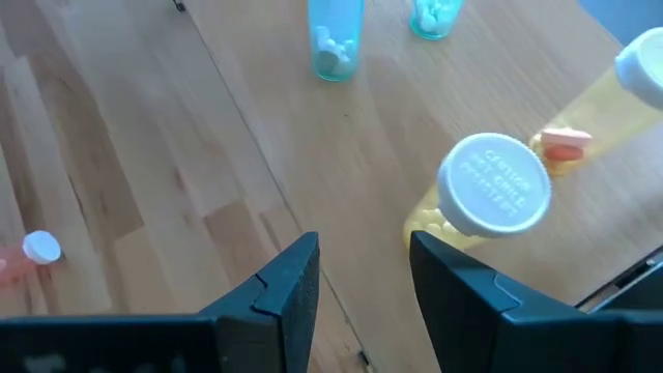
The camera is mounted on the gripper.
**If the gripper were lined up over the yellow bottle at (487, 201) but meant to reach the yellow-filled bottle at (615, 109), which way should it shift in the image, left or right?**
right

**If you read the image row by row starting at the top edge, which of the pink bottle at (37, 252) or the yellow-filled bottle at (615, 109) comes up first?**
the yellow-filled bottle

**With pixel columns counted from the left edge, is the centre column minus the yellow bottle at (487, 201)'s column positive or negative?**
negative

**Moving the center of a region of interest from the yellow-filled bottle at (615, 109) over to the pink bottle at (37, 252), is the horizontal move to the left or right?**
left

**With pixel x increasing to the right, is the image centre's x minus the pink bottle at (37, 252)'s x-coordinate negative or positive?**
positive

